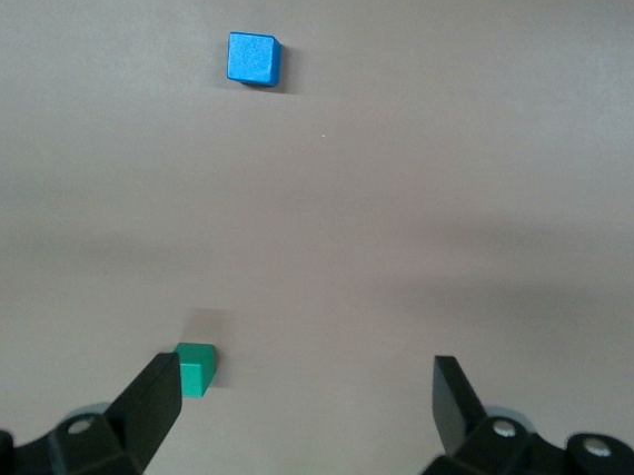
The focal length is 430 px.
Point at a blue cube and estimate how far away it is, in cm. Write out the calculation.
Position in the image: (254, 52)
Opposite edges: (251, 83), (256, 34)
Size in the image = √((256 - 251)² + (83 - 34)²) = 49 px
Physical size ≈ 5.1 cm
Depth = focal length · physical size / size in the image = 430 · 5.1 / 49 = 44.8 cm
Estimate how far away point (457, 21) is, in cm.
49.4
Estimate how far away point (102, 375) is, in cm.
60.1
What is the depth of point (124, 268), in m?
0.57
